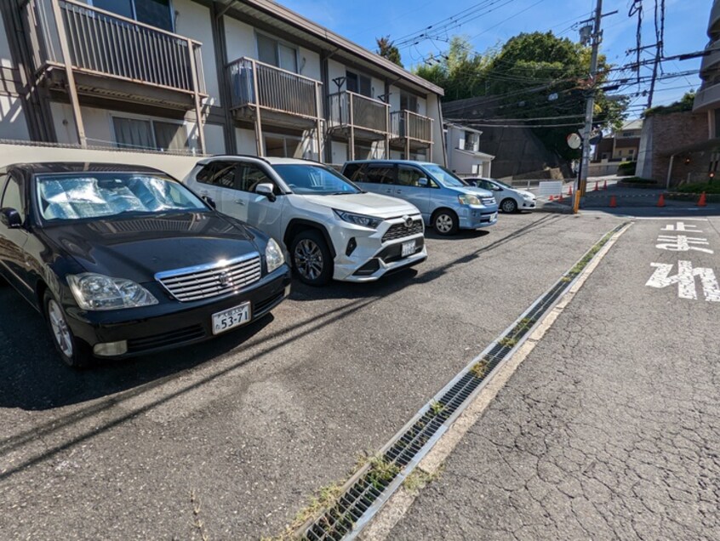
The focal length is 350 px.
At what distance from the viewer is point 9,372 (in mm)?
2609

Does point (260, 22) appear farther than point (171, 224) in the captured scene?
Yes

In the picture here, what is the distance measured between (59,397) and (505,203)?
14.5m

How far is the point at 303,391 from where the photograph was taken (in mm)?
2480

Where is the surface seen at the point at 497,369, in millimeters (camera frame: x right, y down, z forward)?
(1105, 797, 2811)

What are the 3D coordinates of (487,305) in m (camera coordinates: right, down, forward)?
(1.51, 0.42, 4.16)

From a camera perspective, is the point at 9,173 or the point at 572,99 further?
the point at 572,99

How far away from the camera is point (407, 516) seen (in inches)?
63.0

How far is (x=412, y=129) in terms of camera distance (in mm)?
14836

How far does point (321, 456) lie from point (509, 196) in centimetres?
1402

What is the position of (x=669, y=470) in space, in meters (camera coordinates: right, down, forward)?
(1.62, 1.05, 1.83)

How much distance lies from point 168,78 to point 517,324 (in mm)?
7972

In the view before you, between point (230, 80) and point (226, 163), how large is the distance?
499cm

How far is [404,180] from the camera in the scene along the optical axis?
8.48 metres

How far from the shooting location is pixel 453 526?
156 centimetres

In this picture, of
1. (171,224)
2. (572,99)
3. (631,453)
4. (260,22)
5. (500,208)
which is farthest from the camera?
(572,99)

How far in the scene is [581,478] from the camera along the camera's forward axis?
1799 mm

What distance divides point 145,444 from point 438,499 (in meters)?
1.62

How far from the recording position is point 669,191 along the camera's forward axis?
22.1m

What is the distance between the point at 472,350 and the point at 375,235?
1719mm

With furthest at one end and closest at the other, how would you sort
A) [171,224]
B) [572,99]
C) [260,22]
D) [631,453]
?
[572,99]
[260,22]
[171,224]
[631,453]

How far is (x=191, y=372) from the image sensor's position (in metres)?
2.67

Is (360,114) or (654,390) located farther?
(360,114)
